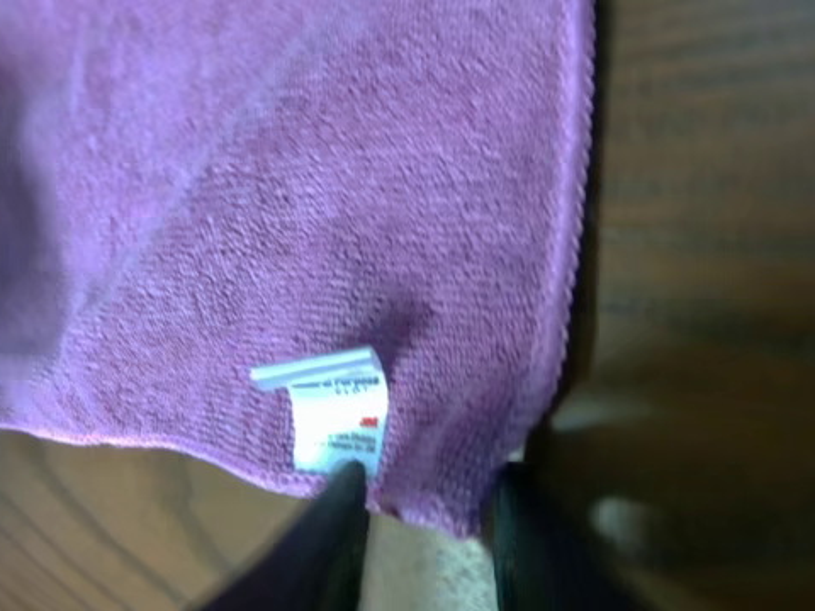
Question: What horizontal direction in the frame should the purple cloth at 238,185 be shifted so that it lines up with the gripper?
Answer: Right.

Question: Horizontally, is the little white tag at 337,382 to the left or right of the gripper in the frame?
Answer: Left.

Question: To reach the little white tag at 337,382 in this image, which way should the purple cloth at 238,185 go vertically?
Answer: Down.

